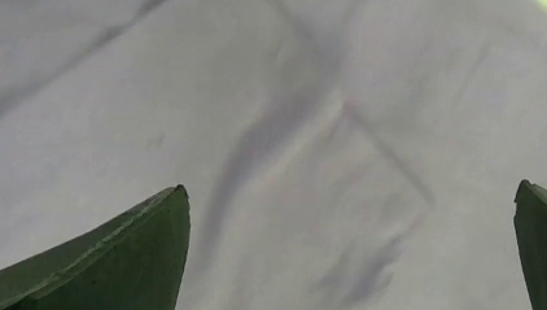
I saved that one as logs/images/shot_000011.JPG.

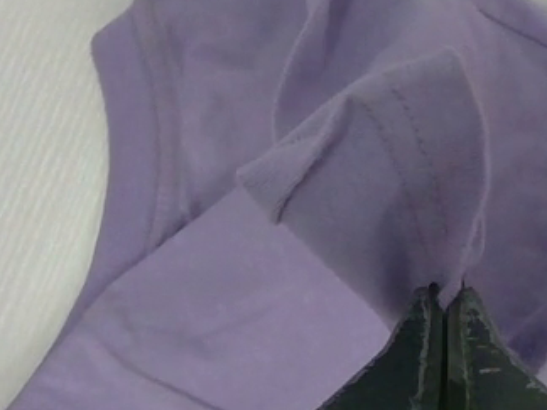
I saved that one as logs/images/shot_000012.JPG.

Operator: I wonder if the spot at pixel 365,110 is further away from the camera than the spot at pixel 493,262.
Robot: no
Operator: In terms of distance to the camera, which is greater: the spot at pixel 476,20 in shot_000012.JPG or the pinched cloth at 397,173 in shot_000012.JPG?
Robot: spot at pixel 476,20 in shot_000012.JPG
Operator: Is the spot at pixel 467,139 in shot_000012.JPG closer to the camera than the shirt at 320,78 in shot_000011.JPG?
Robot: yes
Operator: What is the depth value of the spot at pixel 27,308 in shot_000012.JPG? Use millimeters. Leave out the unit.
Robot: 298
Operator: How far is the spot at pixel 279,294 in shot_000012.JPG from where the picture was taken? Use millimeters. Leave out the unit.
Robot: 283
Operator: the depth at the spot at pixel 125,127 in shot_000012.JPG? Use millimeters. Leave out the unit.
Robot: 284
